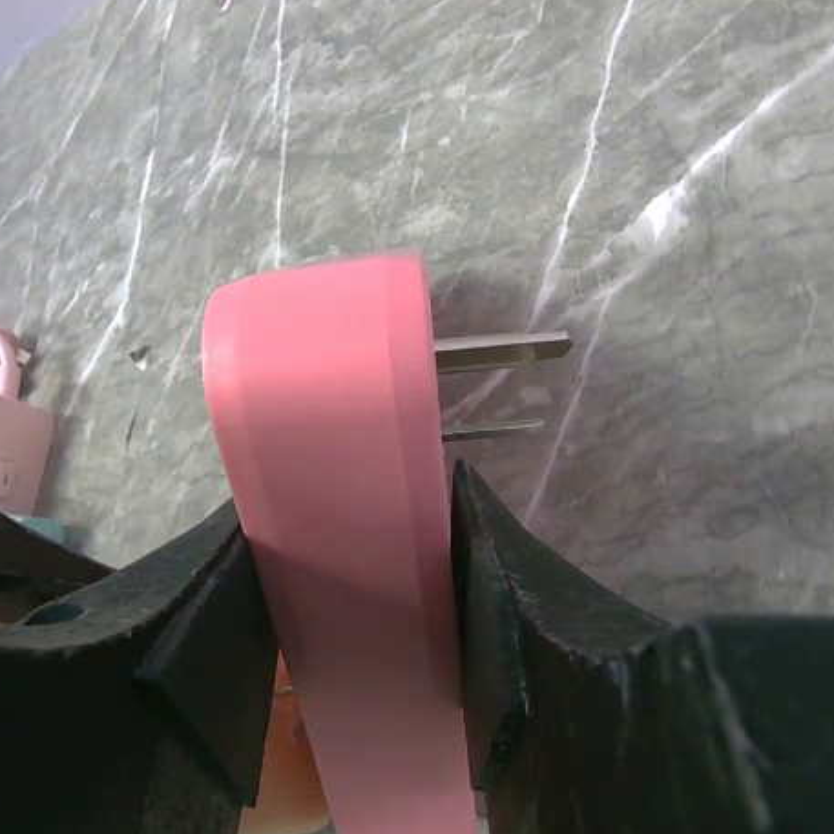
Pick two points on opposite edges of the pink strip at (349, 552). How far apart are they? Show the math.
Actual span ≈ 2.8 cm
Edge pixels: (255, 561), (448, 544)
Span in the image = √((448 − 255)² + (561 − 544)²) = 194 px
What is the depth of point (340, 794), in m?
0.14
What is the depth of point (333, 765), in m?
0.13
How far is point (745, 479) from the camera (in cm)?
15.3
